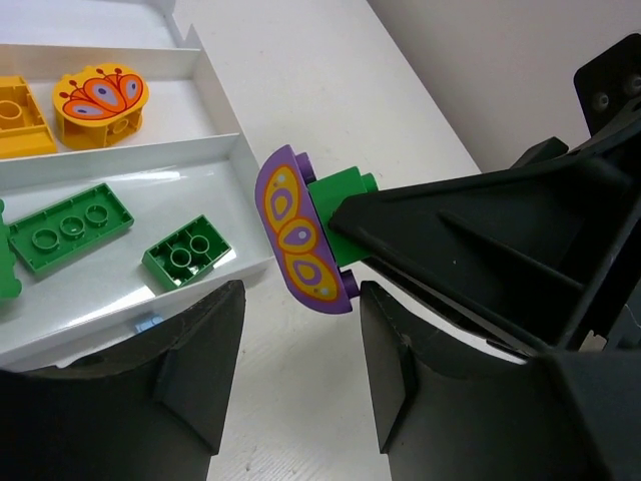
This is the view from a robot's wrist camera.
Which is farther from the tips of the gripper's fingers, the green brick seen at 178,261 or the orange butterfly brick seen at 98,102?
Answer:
The orange butterfly brick.
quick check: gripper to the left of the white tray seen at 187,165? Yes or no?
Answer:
No.
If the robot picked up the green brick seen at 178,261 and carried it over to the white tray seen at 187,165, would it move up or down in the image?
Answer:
Up.
